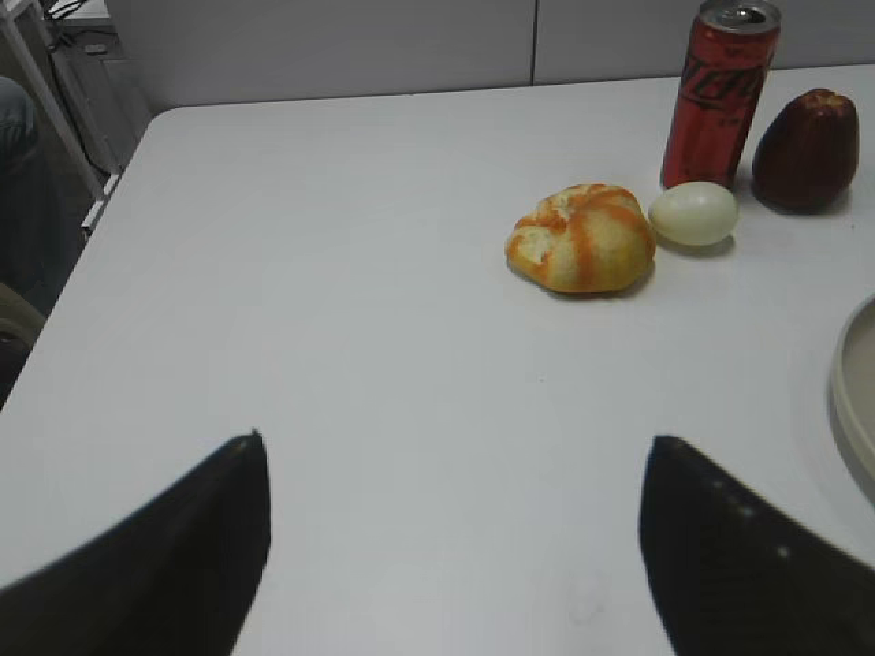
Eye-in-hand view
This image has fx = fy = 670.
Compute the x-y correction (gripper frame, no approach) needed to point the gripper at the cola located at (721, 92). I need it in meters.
Right 0.193 m and up 0.049 m
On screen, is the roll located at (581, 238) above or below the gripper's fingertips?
Above
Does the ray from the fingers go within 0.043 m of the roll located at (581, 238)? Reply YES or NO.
NO
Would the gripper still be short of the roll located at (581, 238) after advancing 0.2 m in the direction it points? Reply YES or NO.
YES
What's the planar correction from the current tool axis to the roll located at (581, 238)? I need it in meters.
Right 0.092 m and down 0.043 m
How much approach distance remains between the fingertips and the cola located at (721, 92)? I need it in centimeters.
Approximately 40.2 cm
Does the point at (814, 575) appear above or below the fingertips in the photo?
Below
